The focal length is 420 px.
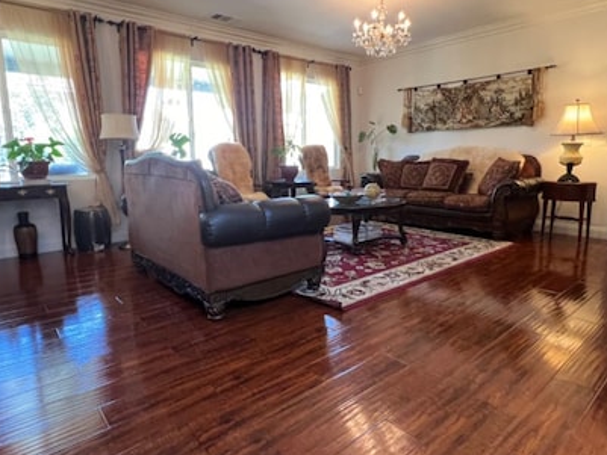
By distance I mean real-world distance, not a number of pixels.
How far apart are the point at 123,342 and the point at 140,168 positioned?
139cm

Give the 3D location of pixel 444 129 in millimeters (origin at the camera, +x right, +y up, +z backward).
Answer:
(2023, 1415, -5956)

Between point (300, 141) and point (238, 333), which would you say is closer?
point (238, 333)

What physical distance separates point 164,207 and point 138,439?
1.61 meters

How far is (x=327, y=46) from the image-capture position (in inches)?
245

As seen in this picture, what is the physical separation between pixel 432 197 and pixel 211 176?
3205 millimetres

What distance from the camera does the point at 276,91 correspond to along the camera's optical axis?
19.2 feet

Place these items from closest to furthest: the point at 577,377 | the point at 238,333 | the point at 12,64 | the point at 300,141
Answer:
1. the point at 577,377
2. the point at 238,333
3. the point at 12,64
4. the point at 300,141

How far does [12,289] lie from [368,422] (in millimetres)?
2906

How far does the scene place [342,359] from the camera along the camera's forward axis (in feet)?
6.75

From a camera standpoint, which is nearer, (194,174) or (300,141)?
(194,174)

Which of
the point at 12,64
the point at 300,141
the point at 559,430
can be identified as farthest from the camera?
the point at 300,141

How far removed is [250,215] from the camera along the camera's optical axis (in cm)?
251

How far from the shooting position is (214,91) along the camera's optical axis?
5321 mm

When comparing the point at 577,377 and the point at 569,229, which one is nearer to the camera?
the point at 577,377

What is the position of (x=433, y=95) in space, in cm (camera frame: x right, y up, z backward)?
(189, 191, -601)

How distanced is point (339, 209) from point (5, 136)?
3278mm

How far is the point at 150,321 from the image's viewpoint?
8.41 ft

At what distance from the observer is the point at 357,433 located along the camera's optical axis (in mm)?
1550

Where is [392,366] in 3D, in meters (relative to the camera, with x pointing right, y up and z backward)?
(0.42, -0.65, -1.98)

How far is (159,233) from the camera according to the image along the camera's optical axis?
302 centimetres

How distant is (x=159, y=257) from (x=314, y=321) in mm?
1304

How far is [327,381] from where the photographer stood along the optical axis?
1.87 meters
